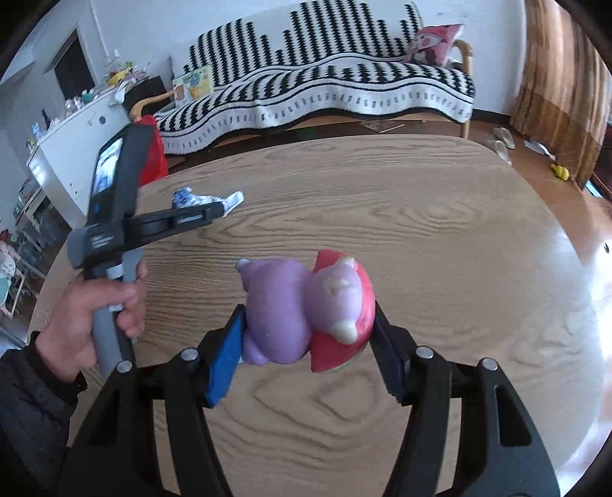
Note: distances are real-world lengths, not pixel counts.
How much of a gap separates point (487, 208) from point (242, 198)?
324mm

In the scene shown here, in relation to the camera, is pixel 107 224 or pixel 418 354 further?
pixel 107 224

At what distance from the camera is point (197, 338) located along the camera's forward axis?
19.6 cm

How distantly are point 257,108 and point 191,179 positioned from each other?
57.8 cm

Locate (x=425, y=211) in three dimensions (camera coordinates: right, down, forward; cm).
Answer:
(13.4, -4.4, 23.9)

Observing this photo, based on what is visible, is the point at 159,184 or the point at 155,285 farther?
the point at 159,184

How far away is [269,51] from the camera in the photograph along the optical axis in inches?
38.69

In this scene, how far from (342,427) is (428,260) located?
0.533 feet

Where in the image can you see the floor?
(534, 171)

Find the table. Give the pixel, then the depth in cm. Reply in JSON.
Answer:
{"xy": [440, 229], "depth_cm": 22.0}

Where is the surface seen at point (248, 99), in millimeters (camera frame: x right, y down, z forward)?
(-240, -612, 787)

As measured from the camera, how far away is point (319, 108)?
791 mm

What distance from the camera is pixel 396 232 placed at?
0.23 m

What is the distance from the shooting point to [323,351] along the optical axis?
0.319 ft

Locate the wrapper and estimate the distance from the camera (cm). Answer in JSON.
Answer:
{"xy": [191, 198], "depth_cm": 28.8}

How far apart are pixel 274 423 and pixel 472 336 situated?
171 mm

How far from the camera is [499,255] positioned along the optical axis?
18.3 centimetres

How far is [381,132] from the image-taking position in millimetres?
1290

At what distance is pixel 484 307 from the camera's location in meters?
0.16

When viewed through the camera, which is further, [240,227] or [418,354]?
[240,227]
